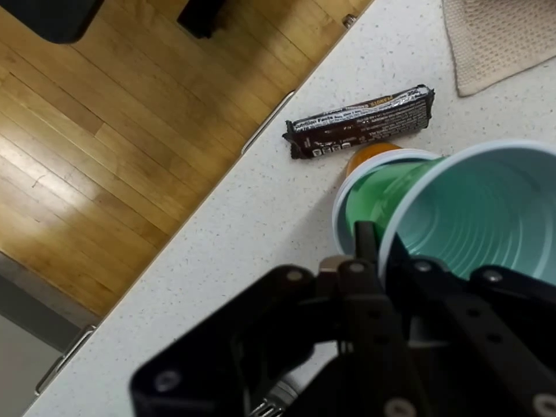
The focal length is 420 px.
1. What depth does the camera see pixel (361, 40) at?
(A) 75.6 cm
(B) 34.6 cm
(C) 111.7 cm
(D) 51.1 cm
(B) 34.6 cm
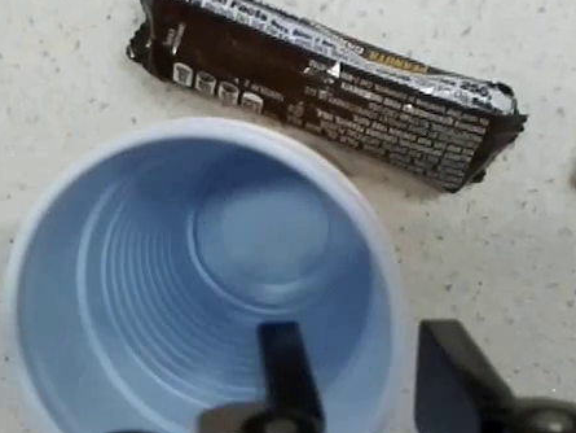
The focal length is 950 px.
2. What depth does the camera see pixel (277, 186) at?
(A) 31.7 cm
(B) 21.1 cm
(A) 31.7 cm
